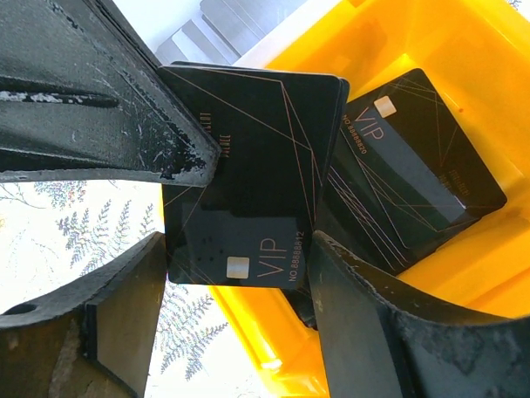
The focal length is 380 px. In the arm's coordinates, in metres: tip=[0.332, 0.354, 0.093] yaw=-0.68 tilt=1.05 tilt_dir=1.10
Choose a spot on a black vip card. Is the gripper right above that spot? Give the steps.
Black vip card: pixel (239, 221)
Spot straight below the gripper: (236, 239)
Error right in the image ≈ 0.007 m
Error up in the image ≈ 0.006 m
Image right, in the arm's axes = (cos(yaw), sin(yaw)) = (cos(-0.68), sin(-0.68)) = (0.778, -0.629)
Image up, in the arm's axes = (-sin(yaw), cos(yaw)) = (0.629, 0.778)
Move = error right × image right + error up × image up = 0.007 × (0.778, -0.629) + 0.006 × (0.629, 0.778) = (0.009, 0.000) m
Target = tip + move = (0.332, 0.354) + (0.009, 0.000) = (0.341, 0.354) m
Distance to move = √(0.009² + 0.000²) = 0.009 m
Lined up (within 0.02 m)? 0.009 < 0.02, so yes
